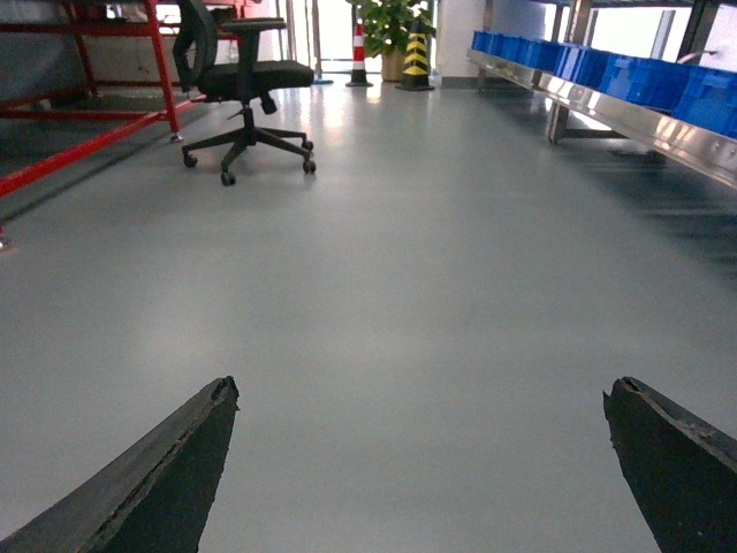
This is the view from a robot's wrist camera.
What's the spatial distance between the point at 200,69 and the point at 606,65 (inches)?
66 in
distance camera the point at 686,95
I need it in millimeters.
1399 mm
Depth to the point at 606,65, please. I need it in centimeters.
191 cm
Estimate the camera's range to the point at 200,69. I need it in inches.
72 in
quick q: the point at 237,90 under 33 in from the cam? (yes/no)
no
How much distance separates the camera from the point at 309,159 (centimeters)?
211 cm
